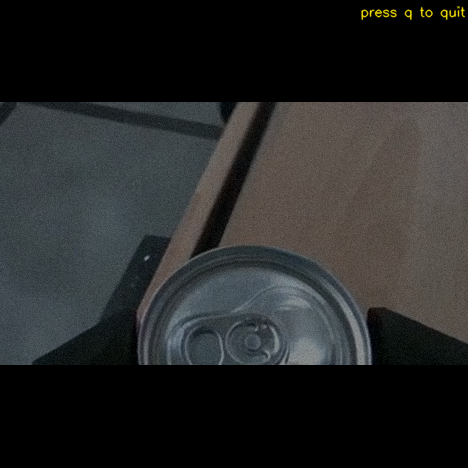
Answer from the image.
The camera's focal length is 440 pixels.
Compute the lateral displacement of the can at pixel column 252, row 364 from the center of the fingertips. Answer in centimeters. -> Roughly 0.2 centimetres to the left for the can at pixel column 252, row 364.
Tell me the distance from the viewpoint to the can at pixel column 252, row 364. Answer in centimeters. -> Somewhere near 9.2 centimetres.
